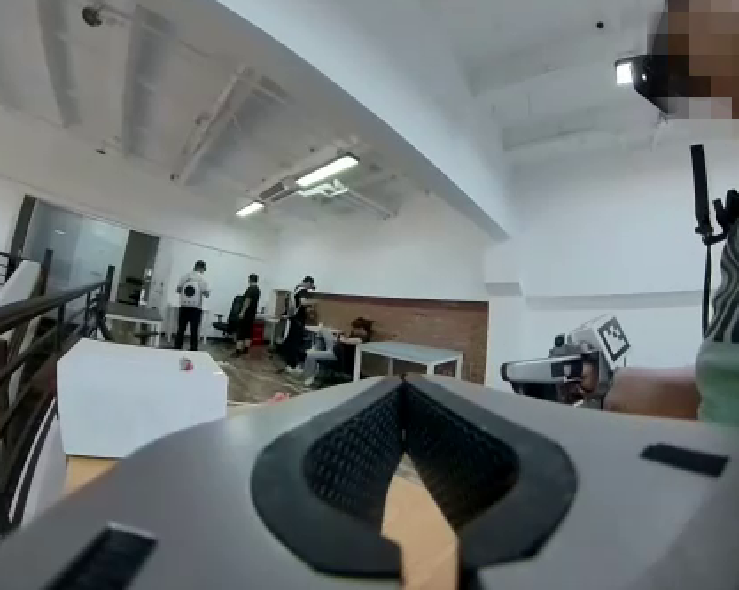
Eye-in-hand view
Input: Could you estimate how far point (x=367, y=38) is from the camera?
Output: 101.3 cm.
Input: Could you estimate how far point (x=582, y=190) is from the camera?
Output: 222.7 cm.
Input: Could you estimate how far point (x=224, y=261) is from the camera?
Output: 577.5 cm.
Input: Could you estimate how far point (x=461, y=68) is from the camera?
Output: 173.8 cm.
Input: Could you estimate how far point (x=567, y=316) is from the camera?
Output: 241.8 cm.
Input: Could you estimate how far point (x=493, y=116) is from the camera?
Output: 215.1 cm.
